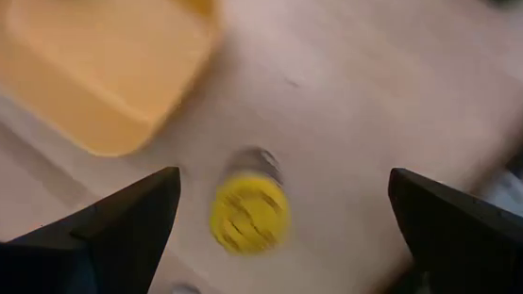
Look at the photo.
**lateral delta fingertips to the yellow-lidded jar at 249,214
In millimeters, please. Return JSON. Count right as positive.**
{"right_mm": -14}

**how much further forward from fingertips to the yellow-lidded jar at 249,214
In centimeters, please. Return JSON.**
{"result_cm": 5.3}

